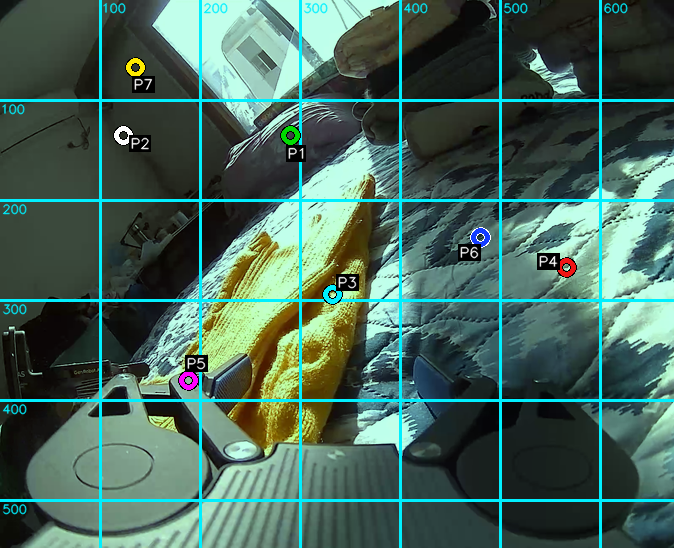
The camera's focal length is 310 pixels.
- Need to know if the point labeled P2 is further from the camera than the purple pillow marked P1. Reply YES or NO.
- YES
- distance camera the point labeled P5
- 84 millimetres
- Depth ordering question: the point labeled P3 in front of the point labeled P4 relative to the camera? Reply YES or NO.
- NO
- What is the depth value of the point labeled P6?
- 181 millimetres
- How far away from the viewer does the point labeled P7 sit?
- 1558 millimetres
